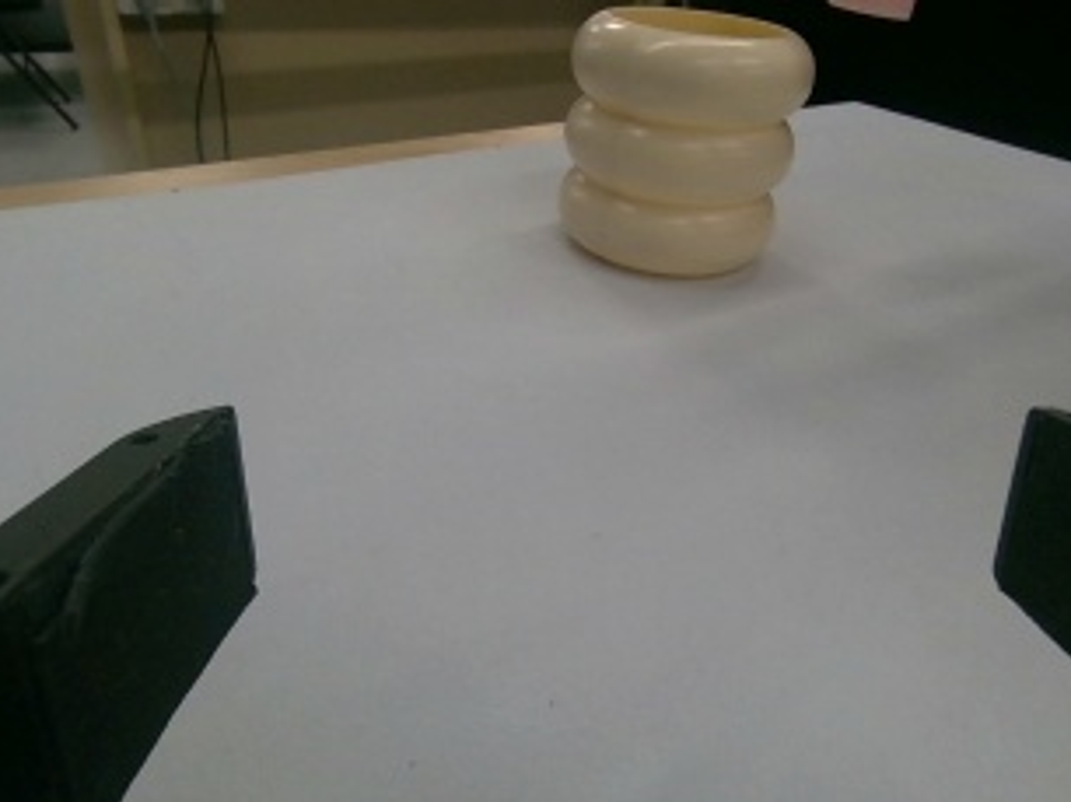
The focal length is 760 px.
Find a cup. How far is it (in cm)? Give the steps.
Location: (691, 138)
Edges: (564, 131), (794, 153)
Size in pixels = √((794 - 564)² + (153 - 131)²) = 231 px
True size ≈ 9.9 cm
Distance = focal length · true size / size in pixels = 760 · 9.9 / 231 = 32.6 cm
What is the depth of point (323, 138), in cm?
151.9
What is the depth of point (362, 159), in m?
0.505
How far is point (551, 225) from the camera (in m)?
0.377
